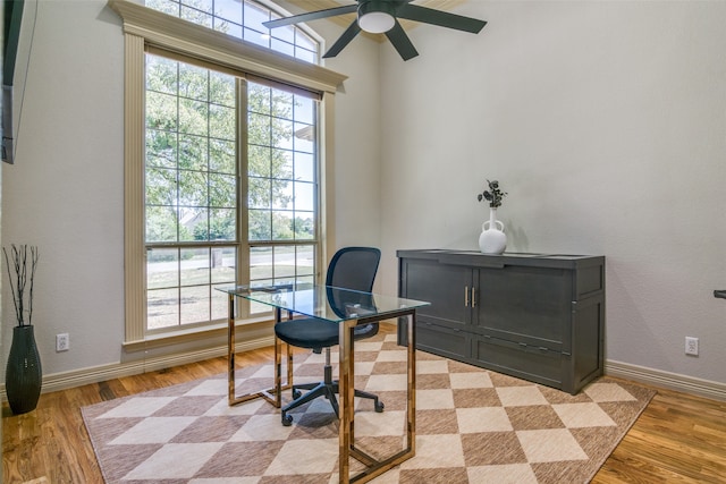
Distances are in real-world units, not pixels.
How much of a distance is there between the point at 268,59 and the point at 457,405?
10.6 feet

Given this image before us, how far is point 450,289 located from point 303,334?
1.55m

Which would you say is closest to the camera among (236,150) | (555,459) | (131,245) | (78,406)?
(555,459)

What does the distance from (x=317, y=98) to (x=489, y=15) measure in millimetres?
1763

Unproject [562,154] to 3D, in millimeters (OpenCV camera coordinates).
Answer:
(1587, -696, 3428)

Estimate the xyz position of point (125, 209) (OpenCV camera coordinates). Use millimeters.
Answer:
(-1720, -238, 3113)

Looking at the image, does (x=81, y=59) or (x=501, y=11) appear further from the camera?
(x=501, y=11)

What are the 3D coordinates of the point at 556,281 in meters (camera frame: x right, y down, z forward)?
(1.31, 0.27, 2.91)

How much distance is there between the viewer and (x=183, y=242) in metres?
3.46

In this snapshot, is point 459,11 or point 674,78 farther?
point 459,11

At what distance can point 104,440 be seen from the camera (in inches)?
88.4

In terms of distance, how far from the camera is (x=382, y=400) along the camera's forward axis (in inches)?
107

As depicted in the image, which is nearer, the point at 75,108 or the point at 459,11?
the point at 75,108

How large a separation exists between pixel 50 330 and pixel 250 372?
1.34 metres

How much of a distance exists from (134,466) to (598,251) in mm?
3261

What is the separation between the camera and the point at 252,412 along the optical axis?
2.57 metres

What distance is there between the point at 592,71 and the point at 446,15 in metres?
1.38

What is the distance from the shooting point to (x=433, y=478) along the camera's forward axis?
1.93m

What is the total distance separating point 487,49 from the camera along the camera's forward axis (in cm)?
390

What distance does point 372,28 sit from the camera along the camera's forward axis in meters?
2.57

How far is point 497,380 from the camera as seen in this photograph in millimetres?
3062

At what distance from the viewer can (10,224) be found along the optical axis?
8.80 feet

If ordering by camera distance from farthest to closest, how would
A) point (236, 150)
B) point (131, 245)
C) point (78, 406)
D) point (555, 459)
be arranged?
point (236, 150) > point (131, 245) > point (78, 406) > point (555, 459)
